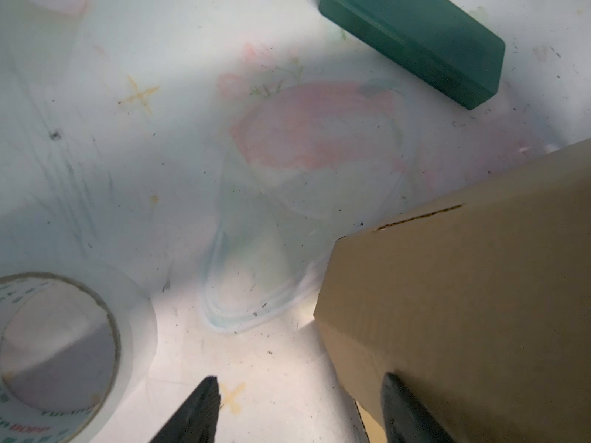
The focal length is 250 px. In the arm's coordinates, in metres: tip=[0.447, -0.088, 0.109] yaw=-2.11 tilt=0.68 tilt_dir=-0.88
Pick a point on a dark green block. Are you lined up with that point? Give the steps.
Dark green block: at (426, 34)
Where the gripper would land, going straight down: (261, 337)
Error right in the image ≈ 0.151 m
Error up in the image ≈ 0.259 m
Image right, in the arm's axes = (cos(yaw), sin(yaw)) = (cos(-2.11), sin(-2.11)) = (-0.513, -0.858)
Image up, in the arm's axes = (-sin(yaw), cos(yaw)) = (0.858, -0.513)
Move = error right × image right + error up × image up = 0.151 × (-0.513, -0.858) + 0.259 × (0.858, -0.513) = (0.145, -0.262) m
Target = tip + move = (0.447, -0.088) + (0.145, -0.262) = (0.592, -0.350) m
Length of the move = √(0.145² + (-0.262)²) = 0.299 m
Lined up (within 0.02 m)? 0.299 ≥ 0.02, so no
